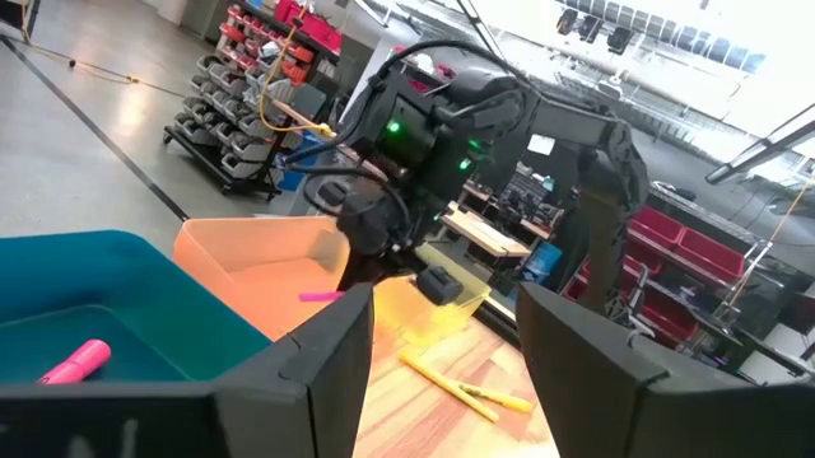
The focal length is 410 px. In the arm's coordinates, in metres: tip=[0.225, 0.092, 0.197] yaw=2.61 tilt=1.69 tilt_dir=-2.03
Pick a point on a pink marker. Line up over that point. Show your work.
Pink marker: at (92, 355)
Spot straight below the gripper: below the image
Error right in the image ≈ -0.138 m
Error up in the image ≈ 0.139 m
Image right, in the arm's axes = (cos(yaw), sin(yaw)) = (cos(2.61), sin(2.61)) = (-0.862, 0.507)
Image up, in the arm's axes = (-sin(yaw), cos(yaw)) = (-0.507, -0.862)
Move = error right · image right + error up · image up = -0.138 · (-0.862, 0.507) + 0.139 · (-0.507, -0.862) = (0.048, -0.190) m
New position = tip + move = (0.225, 0.092) + (0.048, -0.190) = (0.273, -0.098) m
Length of the move = √(0.048² + (-0.190)²) = 0.196 m
Lined up before the move (within 0.02 m)? 0.196 ≥ 0.02, so no
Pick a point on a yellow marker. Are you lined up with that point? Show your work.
Yellow marker: at (448, 386)
Spot straight below the gripper: below the image
Error right in the image ≈ 0.156 m
Error up in the image ≈ 0.339 m
Image right, in the arm's axes = (cos(yaw), sin(yaw)) = (cos(2.61), sin(2.61)) = (-0.862, 0.507)
Image up, in the arm's axes = (-sin(yaw), cos(yaw)) = (-0.507, -0.862)
Move = error right · image right + error up · image up = 0.156 · (-0.862, 0.507) + 0.339 · (-0.507, -0.862) = (-0.306, -0.213) m
New position = tip + move = (0.225, 0.092) + (-0.306, -0.213) = (-0.081, -0.121) m
Length of the move = √((-0.306)² + (-0.213)²) = 0.373 m
Lined up (within 0.02 m)? 0.373 ≥ 0.02, so no
